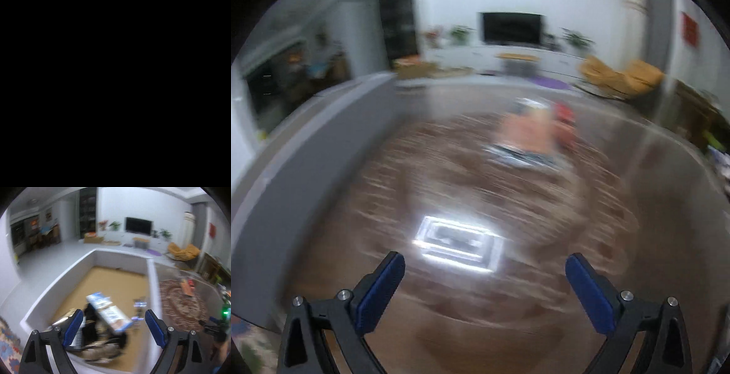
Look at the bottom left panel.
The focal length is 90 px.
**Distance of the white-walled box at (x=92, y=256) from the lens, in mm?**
About 450 millimeters.

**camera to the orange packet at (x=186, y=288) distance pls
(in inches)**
The depth is 14.9 inches.

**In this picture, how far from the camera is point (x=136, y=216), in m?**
It's 2.128 meters away.

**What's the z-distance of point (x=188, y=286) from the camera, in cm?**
Its depth is about 39.6 centimeters.

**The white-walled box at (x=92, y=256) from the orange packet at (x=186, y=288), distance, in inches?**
Somewhere around 22.2 inches.

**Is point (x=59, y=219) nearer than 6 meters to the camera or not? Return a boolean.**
True

